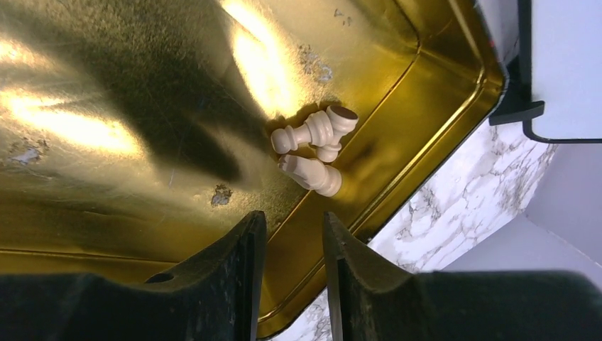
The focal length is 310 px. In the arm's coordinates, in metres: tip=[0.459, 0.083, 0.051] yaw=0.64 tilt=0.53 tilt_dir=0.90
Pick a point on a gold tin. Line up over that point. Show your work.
Gold tin: pixel (138, 168)
Where the gripper would land: (269, 180)
Offset right in the picture: about -0.055 m
Offset up in the picture: about 0.031 m
Picture right, in the arm's axes = (cos(yaw), sin(yaw)) = (cos(0.64), sin(0.64)) = (0.802, 0.597)
Picture up, in the arm's axes = (-sin(yaw), cos(yaw)) = (-0.597, 0.802)
Move = offset right * picture right + offset up * picture up = -0.055 * (0.802, 0.597) + 0.031 * (-0.597, 0.802) = (-0.063, -0.008) m
Goal = tip + move = (0.459, 0.083) + (-0.063, -0.008) = (0.396, 0.075) m
Distance to move = sqrt((-0.063)^2 + (-0.008)^2) = 0.064 m
Lined up before the move (within 0.02 m)? 0.064 >= 0.02, so no
